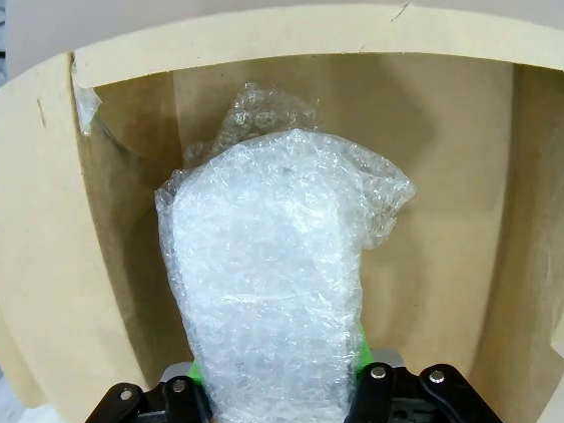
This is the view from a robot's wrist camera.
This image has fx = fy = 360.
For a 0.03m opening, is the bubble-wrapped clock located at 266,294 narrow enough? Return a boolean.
False

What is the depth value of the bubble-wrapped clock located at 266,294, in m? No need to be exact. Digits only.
0.10

